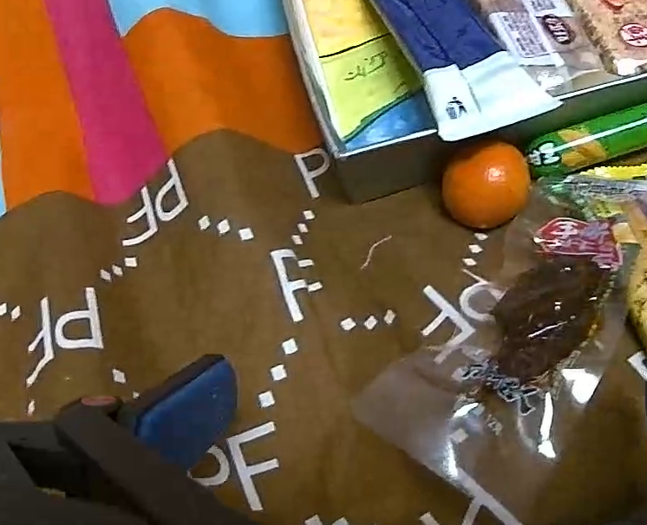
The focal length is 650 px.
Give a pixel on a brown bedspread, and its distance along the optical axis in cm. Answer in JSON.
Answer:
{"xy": [30, 263], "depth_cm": 21.6}

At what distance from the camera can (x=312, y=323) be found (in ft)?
0.688

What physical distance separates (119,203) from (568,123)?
18.3cm

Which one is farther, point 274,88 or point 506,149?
point 274,88

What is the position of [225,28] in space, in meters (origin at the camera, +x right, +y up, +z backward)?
(-0.051, 0.113, -0.299)

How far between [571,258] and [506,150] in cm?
5.3

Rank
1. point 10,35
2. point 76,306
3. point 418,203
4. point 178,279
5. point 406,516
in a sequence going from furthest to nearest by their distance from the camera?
point 10,35, point 418,203, point 178,279, point 76,306, point 406,516

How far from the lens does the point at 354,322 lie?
0.707 ft

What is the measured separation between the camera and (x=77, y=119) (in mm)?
277

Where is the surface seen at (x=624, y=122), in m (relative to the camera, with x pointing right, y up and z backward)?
(0.119, 0.055, -0.232)

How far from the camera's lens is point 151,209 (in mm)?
244

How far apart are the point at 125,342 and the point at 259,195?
0.245 feet

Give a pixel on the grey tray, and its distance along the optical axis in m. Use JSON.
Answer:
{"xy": [351, 172], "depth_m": 0.241}

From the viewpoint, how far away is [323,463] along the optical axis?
0.595 feet

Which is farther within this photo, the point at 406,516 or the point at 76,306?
the point at 76,306

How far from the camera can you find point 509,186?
224 mm

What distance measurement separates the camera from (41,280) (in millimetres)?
210

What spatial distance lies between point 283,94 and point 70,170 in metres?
0.102

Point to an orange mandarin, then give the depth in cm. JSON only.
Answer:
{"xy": [487, 184], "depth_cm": 22.5}

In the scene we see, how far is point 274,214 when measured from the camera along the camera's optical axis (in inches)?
9.16
